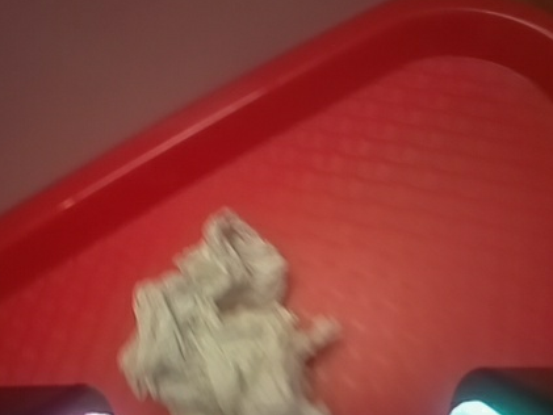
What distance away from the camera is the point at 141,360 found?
0.10m

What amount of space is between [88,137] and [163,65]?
0.111 feet

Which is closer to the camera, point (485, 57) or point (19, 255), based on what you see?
point (19, 255)

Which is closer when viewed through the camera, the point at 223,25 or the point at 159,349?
the point at 159,349

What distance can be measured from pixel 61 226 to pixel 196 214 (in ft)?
0.15

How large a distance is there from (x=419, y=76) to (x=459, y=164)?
1.52 inches

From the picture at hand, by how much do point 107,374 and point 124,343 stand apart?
1.1 centimetres

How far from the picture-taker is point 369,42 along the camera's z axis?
159mm

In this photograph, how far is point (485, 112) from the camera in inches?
6.17

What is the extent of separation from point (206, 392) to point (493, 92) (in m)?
0.14

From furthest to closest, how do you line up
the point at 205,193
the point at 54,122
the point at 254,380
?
the point at 205,193 → the point at 54,122 → the point at 254,380

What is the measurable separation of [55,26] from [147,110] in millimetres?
39

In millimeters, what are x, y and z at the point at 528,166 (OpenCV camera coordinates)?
(86, -15, 147)

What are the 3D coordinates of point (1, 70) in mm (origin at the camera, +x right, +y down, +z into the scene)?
(-73, -37, 114)

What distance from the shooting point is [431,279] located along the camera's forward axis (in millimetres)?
133

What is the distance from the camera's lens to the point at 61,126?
0.438ft

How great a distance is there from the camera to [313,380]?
123mm

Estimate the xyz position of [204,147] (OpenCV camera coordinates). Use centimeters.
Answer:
(-2.5, -2.1, 15.2)

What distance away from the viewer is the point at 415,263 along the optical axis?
13.6 centimetres

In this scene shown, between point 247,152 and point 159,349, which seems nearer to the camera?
point 159,349

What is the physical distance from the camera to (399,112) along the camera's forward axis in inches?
6.30

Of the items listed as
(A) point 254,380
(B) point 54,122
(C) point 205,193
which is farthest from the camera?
(C) point 205,193

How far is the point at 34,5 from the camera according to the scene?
10.8cm
